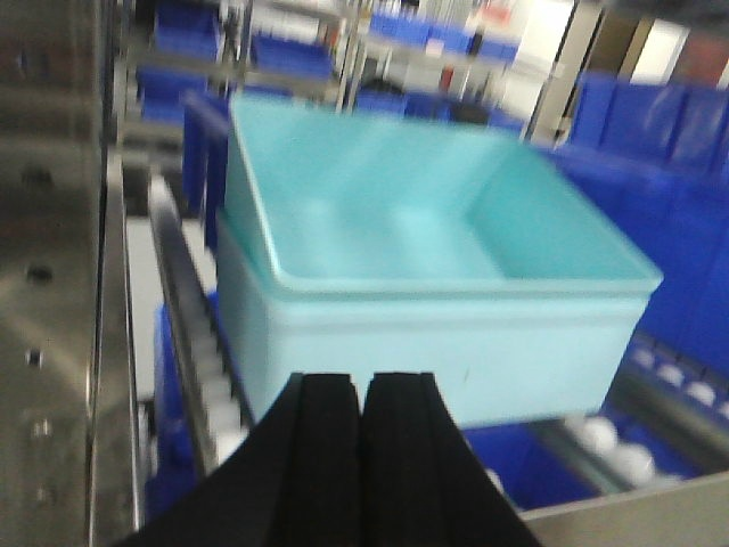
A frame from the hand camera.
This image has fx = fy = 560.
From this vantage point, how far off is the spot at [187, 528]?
Estimated at 7 centimeters.
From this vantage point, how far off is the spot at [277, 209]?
Estimated at 58 centimeters.
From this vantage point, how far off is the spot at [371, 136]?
Estimated at 57 centimeters.
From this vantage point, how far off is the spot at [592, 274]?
Estimated at 51 centimeters.
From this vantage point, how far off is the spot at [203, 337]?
Estimated at 51 centimeters.
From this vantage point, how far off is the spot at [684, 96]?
Estimated at 108 centimeters.
